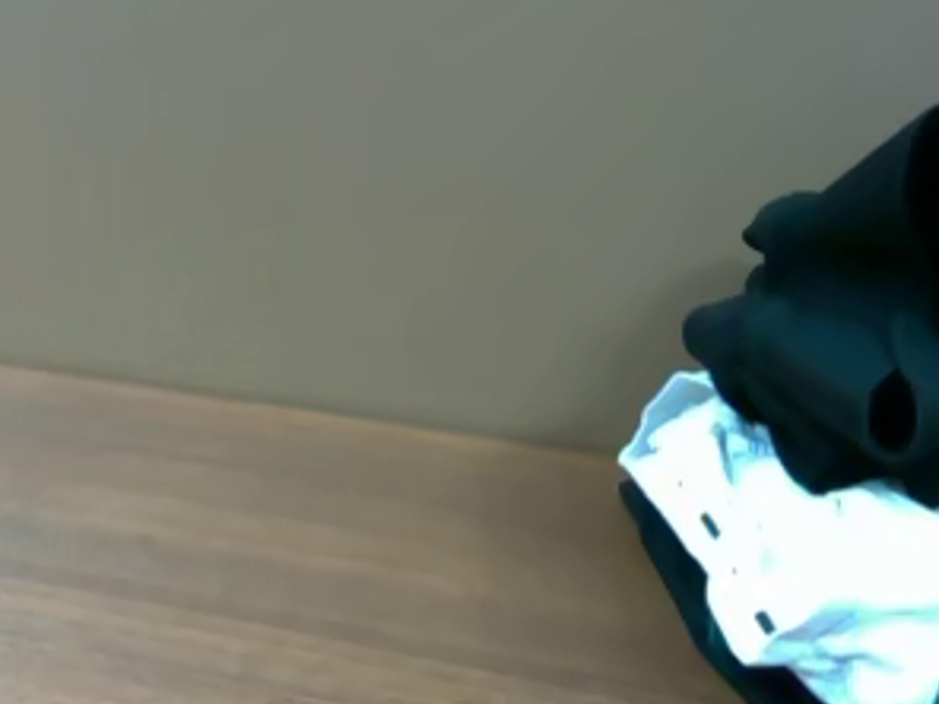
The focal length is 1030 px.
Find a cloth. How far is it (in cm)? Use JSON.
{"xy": [851, 572], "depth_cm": 35.9}
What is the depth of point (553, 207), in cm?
57.2
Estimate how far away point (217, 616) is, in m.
0.45
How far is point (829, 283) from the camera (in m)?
0.45
